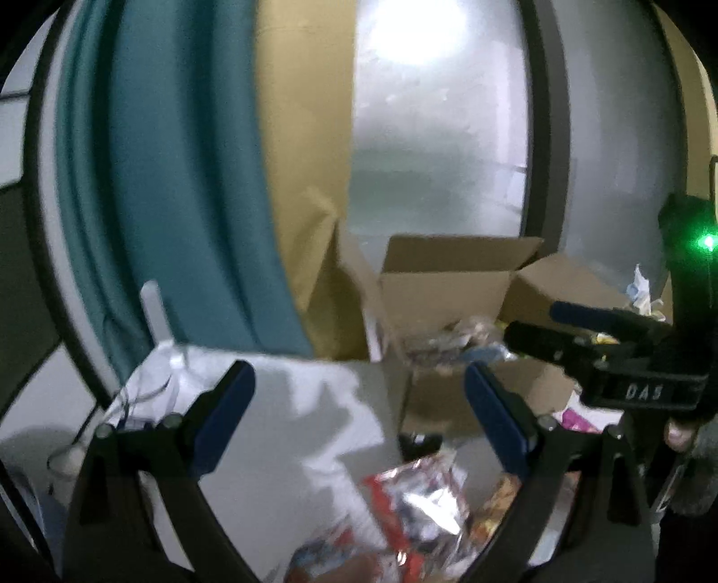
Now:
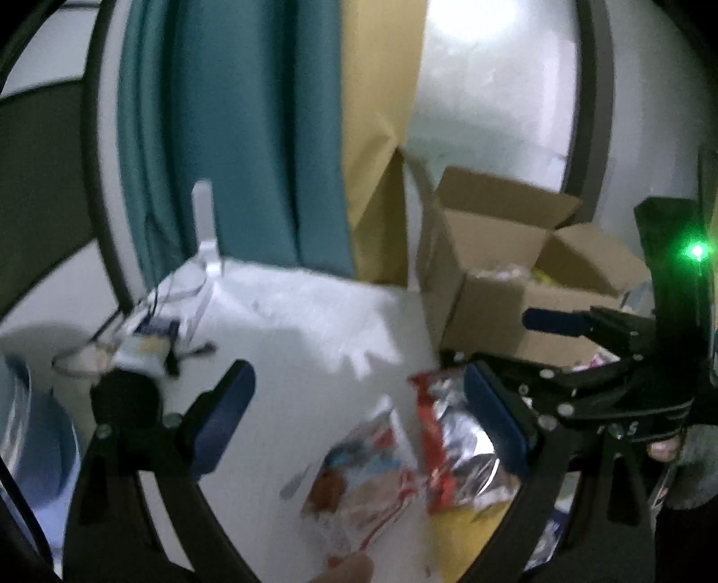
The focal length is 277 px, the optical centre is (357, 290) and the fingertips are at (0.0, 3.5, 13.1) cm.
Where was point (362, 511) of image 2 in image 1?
out of view
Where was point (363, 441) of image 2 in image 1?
[324, 541]
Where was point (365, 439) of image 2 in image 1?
[326, 539]
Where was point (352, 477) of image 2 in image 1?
[316, 572]
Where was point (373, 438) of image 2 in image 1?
[333, 538]
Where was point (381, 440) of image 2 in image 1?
[340, 539]
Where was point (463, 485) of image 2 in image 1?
[429, 560]
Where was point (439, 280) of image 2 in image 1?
[392, 364]
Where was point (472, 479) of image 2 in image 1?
[436, 554]
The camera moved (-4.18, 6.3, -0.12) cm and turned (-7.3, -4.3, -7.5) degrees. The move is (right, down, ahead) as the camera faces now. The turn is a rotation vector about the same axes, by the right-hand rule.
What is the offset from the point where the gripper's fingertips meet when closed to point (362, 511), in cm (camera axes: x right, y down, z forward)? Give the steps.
Match in image 1: out of view, so can't triangulate
Estimated depth ≈ 12.1 cm
Right of the camera ≈ 0.3 cm
Down from the camera ≈ 12.7 cm
Offset = (right, down, depth) - fingertips = (0.3, 12.7, 12.1) - (0.0, 3.5, 13.1) = (0.3, 9.2, -1.0) cm
Between the fingers? no
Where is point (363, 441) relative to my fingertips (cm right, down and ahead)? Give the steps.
Match in image 1: (324, 541)
Lens distortion: too large to triangulate
Estimated depth ≈ 17.0 cm
Right of the camera ≈ 0.4 cm
Down from the camera ≈ 10.4 cm
Offset = (right, down, depth) - fingertips = (0.4, 10.4, 17.0) - (0.0, 3.5, 13.1) = (0.4, 6.9, 3.9) cm
Between the fingers? no
